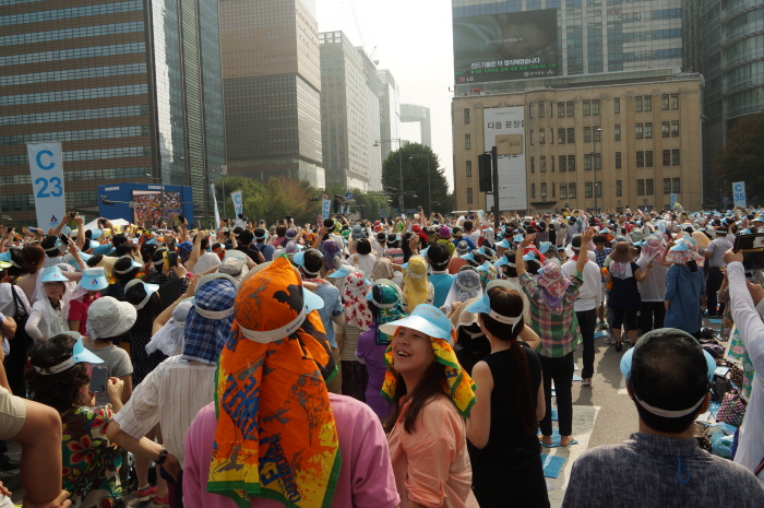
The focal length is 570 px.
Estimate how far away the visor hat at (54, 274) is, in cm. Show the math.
Endpoints: (40, 280), (68, 278)
Physical span ≈ 24.6 cm
Span in pixels = √((68 - 40)² + (280 - 278)²) = 28 px
Distance = focal length × physical span / span in pixels = 570 × 24.6 / 28 = 500.8 cm
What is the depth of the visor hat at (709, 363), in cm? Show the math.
Endpoints: (637, 341), (698, 405)
Physical span ≈ 23.0 cm
Span in pixels = √((698 - 637)² + (405 - 341)²) = 88 px
Distance = focal length × physical span / span in pixels = 570 × 23.0 / 88 = 149.0 cm
